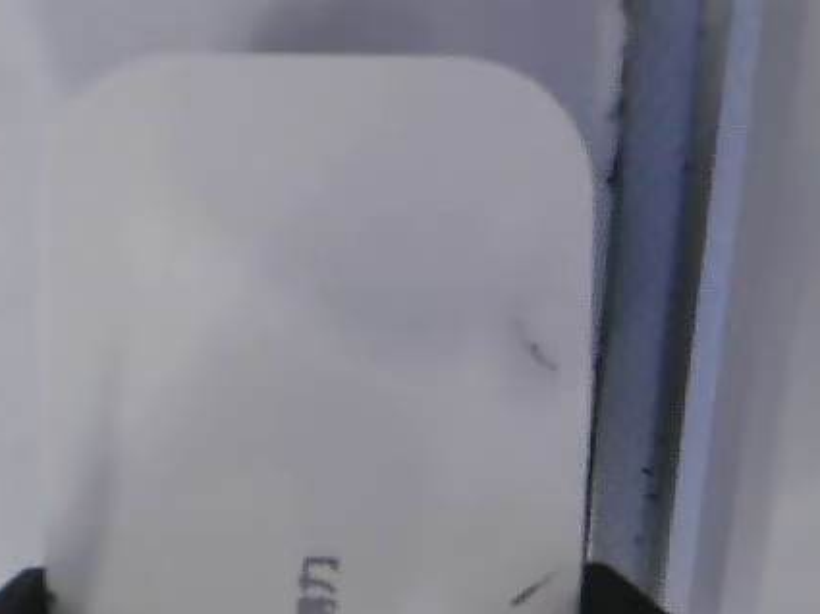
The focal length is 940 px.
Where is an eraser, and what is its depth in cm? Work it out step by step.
Position in the image: (315, 425)
Opposite edges: (55, 489), (584, 493)
Span in the image = sqrt((584 - 55)**2 + (493 - 489)**2) = 529 px
Real span ~ 5.8 cm
Depth = focal length * real span / span in the image = 940 * 5.8 / 529 = 10.3 cm
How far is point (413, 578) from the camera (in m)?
0.10
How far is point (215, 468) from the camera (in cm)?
10.3
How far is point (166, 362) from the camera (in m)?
0.10
